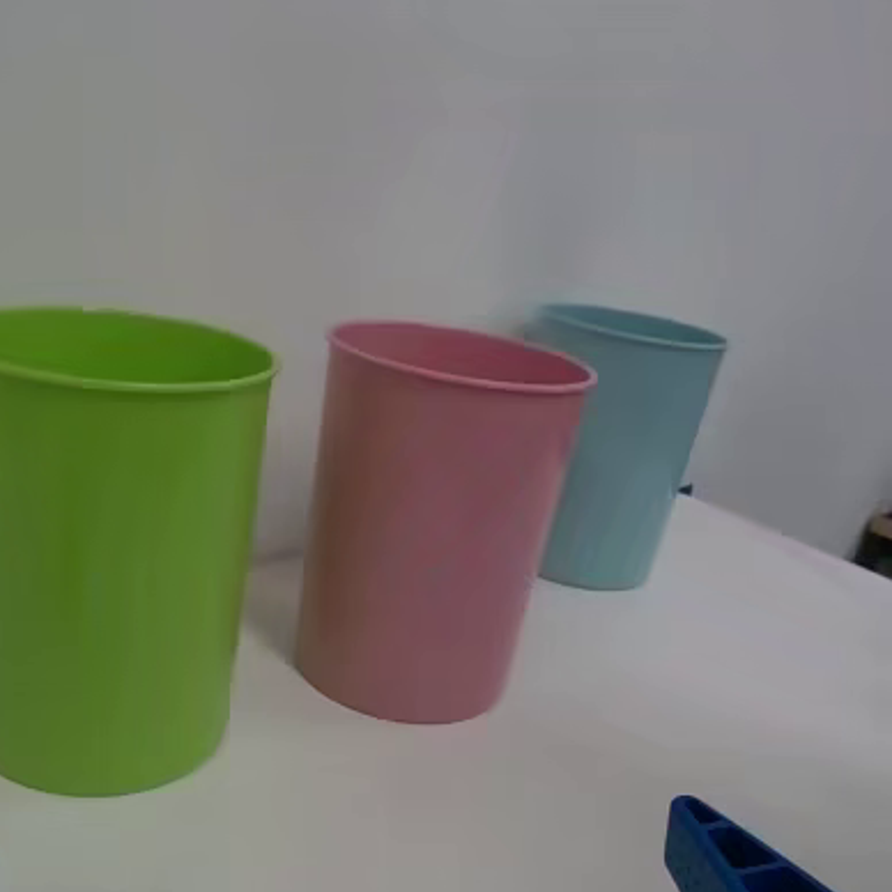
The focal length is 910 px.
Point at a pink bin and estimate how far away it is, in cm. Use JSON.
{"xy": [433, 516], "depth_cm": 51.0}
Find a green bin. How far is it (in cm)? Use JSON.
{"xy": [100, 550], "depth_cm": 40.5}
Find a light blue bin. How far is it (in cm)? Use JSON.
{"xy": [619, 449], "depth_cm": 74.6}
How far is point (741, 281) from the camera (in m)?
1.001
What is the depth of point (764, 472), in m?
1.225
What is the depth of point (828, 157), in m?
1.000
